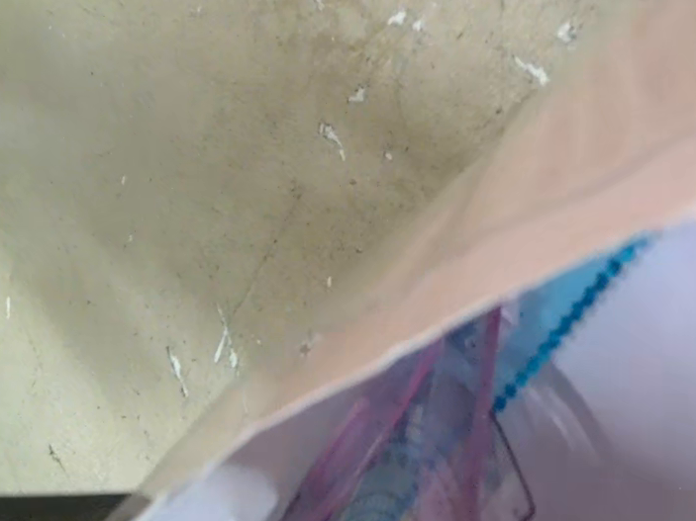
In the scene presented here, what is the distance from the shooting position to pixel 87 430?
0.26m

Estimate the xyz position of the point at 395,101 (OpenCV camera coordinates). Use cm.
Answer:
(1.2, -3.5, 15.5)

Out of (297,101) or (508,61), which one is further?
(297,101)

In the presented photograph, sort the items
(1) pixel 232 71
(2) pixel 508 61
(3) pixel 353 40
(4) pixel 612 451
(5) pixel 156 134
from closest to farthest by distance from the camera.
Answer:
(4) pixel 612 451
(2) pixel 508 61
(3) pixel 353 40
(1) pixel 232 71
(5) pixel 156 134

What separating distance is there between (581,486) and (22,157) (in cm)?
28.0

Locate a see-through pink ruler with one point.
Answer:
(416, 500)

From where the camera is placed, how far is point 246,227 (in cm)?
19.5

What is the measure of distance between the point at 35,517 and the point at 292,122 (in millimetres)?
116

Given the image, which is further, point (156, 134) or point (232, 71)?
point (156, 134)

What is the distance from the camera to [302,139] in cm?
17.8

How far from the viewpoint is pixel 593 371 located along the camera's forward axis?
0.367 ft

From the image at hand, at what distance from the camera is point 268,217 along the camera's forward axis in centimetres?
18.7

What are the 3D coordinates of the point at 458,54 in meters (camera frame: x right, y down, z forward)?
(0.025, -0.043, 0.142)

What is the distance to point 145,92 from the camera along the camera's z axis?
239mm

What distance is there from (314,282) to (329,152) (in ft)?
0.10

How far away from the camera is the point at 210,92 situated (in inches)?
8.29

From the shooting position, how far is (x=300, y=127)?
0.589 ft

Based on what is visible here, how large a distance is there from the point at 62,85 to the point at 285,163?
0.488 feet
